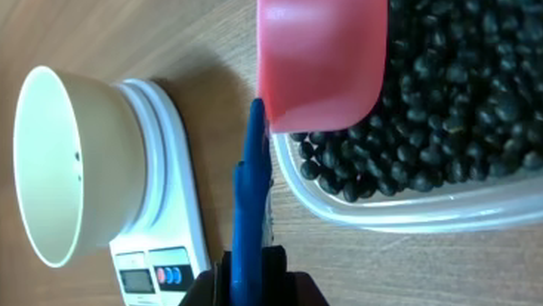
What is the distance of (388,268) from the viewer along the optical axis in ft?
0.924

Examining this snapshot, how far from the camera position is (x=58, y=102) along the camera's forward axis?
0.447 m

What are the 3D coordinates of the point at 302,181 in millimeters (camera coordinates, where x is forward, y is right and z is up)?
(225, 14, -13)

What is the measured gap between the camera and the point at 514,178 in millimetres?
182

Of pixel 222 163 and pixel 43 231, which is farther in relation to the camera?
pixel 43 231

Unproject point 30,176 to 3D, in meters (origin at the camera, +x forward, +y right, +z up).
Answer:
(0.459, -0.234, -0.023)

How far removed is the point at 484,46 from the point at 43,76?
34.6cm

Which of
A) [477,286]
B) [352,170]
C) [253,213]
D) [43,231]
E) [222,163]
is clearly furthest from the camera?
[43,231]

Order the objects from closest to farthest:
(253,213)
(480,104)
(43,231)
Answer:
(253,213) < (480,104) < (43,231)

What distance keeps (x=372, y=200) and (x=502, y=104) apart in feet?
0.216

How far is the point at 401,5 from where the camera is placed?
0.700 ft

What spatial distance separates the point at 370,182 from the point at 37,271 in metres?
0.713

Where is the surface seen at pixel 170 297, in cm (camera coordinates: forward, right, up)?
(43.0, -8.9, -12.7)

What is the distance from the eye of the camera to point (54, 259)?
1.332ft

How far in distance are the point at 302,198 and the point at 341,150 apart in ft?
0.094

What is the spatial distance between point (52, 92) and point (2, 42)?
0.517m

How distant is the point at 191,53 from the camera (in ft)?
1.325

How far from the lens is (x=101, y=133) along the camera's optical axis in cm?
35.5

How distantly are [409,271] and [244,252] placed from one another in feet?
0.693

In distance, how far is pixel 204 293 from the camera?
0.269 ft

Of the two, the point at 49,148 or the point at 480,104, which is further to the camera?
the point at 49,148

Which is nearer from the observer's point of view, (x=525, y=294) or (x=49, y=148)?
(x=525, y=294)

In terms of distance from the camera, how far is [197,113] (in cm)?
40.5
